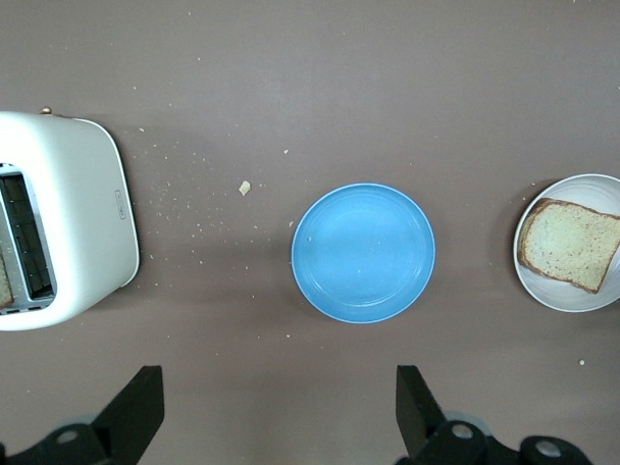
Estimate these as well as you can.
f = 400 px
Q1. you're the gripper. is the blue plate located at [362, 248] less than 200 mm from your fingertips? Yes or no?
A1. No

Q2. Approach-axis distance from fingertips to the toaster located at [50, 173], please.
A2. 9.0 in

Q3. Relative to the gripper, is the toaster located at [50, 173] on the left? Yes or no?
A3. Yes

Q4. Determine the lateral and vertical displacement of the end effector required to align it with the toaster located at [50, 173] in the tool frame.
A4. Left: 9.5 in and up: 3.6 in

